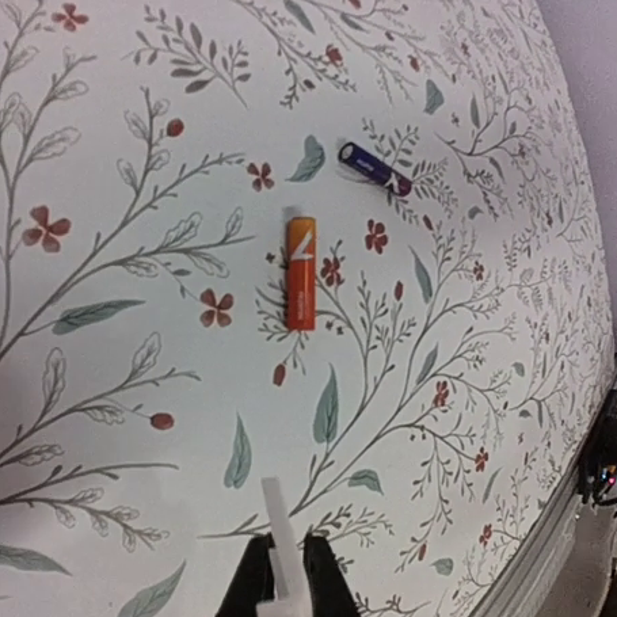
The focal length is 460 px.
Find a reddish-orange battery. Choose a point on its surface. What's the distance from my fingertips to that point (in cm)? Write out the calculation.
Where the fingertips would meet: pixel (287, 557), depth ~ 9.3 cm
Reddish-orange battery: pixel (304, 227), depth ~ 17.2 cm
Ahead = object depth - fingertip depth = 17.2 - 9.3 = 7.9 cm
Right of the fingertips ~ 0.7 cm
Down from the fingertips ~ -8.7 cm
Straight-line distance = sqrt(ahead**2 + right**2 + down**2) = sqrt(7.9**2 + 0.7**2 + (-8.7)**2) = 11.8 cm
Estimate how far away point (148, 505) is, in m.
0.136
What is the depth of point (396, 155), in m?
0.228
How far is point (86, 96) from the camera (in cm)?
12.7
